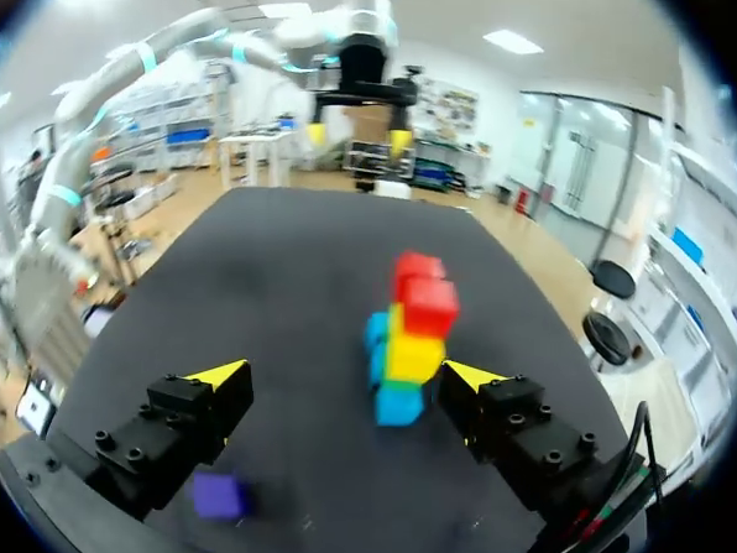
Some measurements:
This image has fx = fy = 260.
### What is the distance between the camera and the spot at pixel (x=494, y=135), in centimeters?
382.5 cm

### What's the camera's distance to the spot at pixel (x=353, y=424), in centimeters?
19.5 cm

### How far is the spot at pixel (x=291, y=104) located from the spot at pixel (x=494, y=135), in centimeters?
350.5 cm

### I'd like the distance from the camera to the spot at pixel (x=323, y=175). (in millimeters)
3600 mm

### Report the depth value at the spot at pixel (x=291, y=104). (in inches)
129.2 in

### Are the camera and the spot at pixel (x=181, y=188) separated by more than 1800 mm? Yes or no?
Yes

